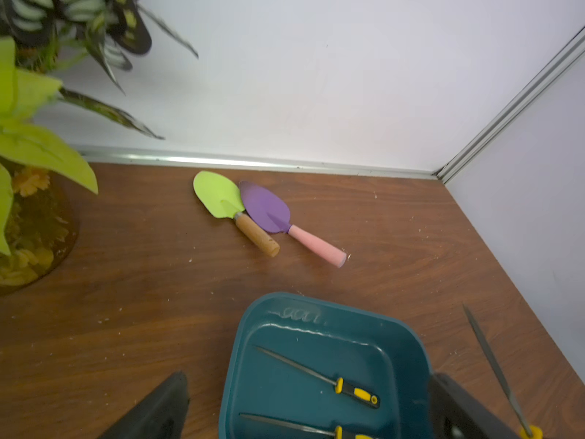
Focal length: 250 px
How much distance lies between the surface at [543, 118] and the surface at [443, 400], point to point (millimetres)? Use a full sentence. Going straight from the surface at [543, 118] to the surface at [443, 400] covers 744 mm.
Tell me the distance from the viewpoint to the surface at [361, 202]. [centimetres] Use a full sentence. Relative to the camera, the surface at [361, 202] sits at a depth of 54.3 cm.
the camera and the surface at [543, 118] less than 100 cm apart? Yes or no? Yes
